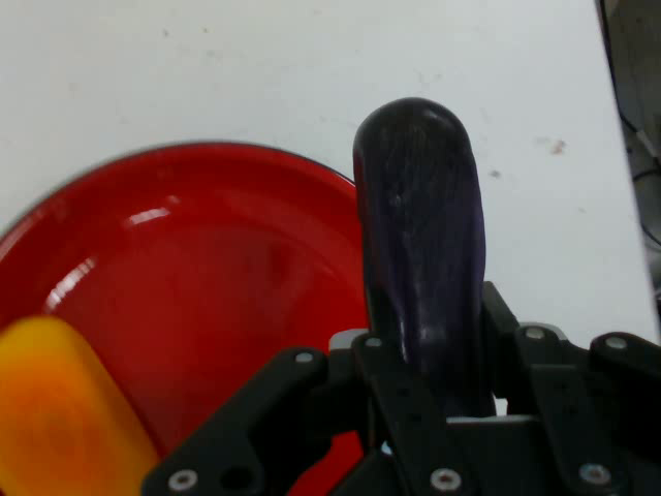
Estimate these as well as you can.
Q1. Where in the image can you see the eggplant?
A1. x=422, y=238

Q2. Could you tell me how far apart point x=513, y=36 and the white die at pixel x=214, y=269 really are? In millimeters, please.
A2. I can't tell, because I don't see any white die.

Q3. So how far away from us is point x=146, y=135 in this picture? In millimeters, please.
A3. 359 mm

Q4. how about the red plate at pixel x=208, y=268, is it farther than 700 mm from the camera
(yes/no)
A4. No

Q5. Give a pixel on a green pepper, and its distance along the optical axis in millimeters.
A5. I can't tell, because I don't see any green pepper.

Q6. Distance between point x=150, y=308 and point x=72, y=331 please
In millimeters, please.
A6. 39 mm

